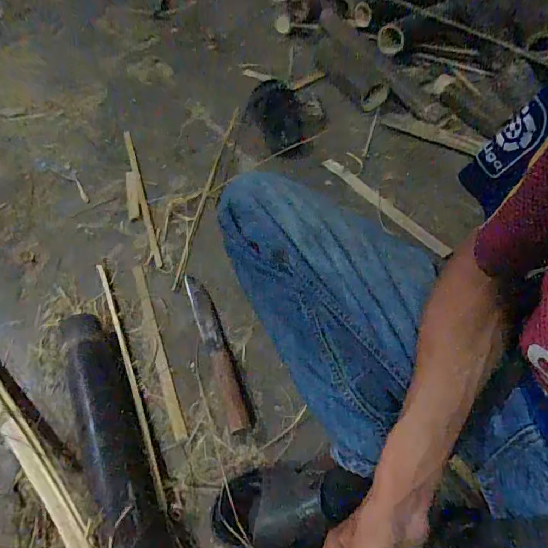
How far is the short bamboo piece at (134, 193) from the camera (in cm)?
92.1
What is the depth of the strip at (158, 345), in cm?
74.0
